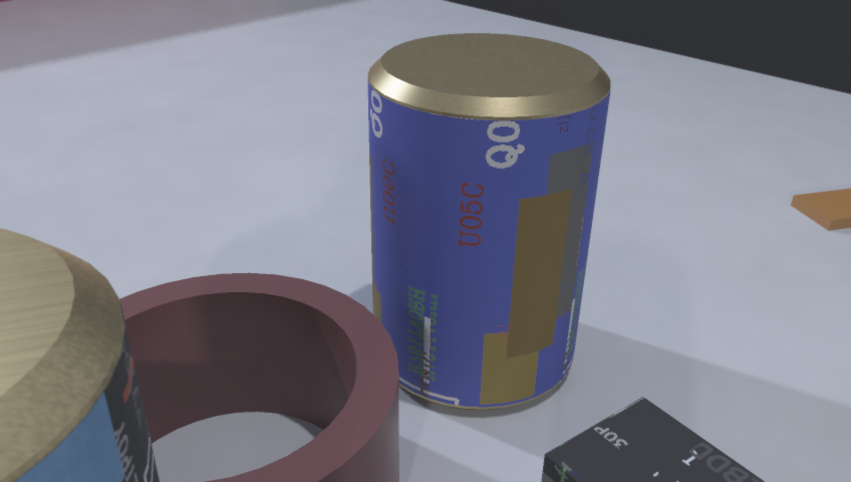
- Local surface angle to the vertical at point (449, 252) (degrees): 0
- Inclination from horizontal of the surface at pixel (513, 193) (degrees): 90
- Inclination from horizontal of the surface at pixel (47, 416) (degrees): 45
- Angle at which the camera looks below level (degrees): 30
